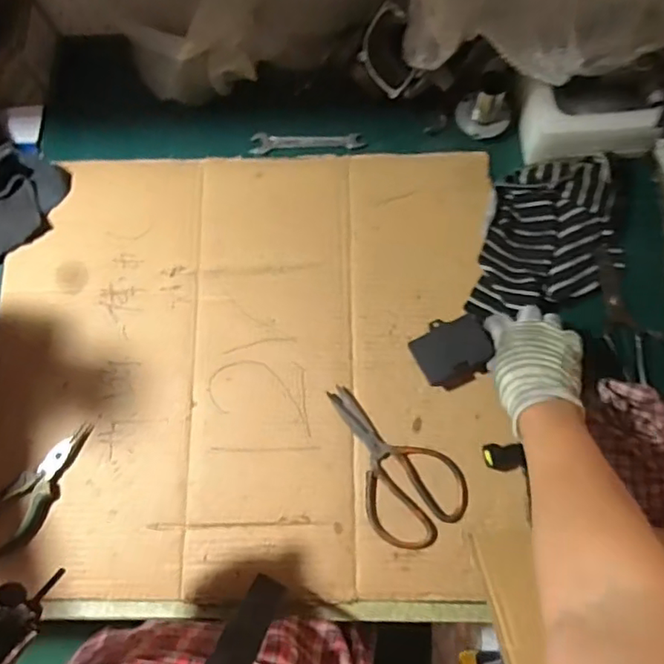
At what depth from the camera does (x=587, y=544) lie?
13.12 inches

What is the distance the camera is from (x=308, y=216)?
70.3 centimetres

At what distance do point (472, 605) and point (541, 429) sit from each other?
0.241 m

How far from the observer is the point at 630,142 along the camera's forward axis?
2.152 ft

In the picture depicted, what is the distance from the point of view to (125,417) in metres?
0.654

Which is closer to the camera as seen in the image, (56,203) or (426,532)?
(426,532)

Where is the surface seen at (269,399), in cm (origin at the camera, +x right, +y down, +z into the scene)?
(-7.2, 7.7, 64.7)

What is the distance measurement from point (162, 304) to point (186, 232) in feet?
0.318

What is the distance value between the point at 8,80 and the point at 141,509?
0.570 m

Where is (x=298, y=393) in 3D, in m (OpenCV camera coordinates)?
(-0.039, 0.070, 0.646)

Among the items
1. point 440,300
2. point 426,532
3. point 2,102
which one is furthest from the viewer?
point 2,102

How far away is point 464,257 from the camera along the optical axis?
67.5 cm

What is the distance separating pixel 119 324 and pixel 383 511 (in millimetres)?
377

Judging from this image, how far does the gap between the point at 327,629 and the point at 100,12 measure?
0.811 metres

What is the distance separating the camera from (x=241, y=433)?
25.26 inches

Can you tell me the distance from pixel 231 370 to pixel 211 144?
1.124 feet

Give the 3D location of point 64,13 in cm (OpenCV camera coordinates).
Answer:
(-35.6, -42.3, 75.0)

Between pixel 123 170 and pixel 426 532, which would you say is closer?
pixel 426 532

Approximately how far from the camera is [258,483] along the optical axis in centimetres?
62.4

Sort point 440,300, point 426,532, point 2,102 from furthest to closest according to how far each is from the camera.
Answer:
point 2,102 → point 440,300 → point 426,532

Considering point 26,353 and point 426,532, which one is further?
point 26,353

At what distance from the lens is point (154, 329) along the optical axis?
67.5cm

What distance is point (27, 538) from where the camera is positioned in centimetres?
61.0
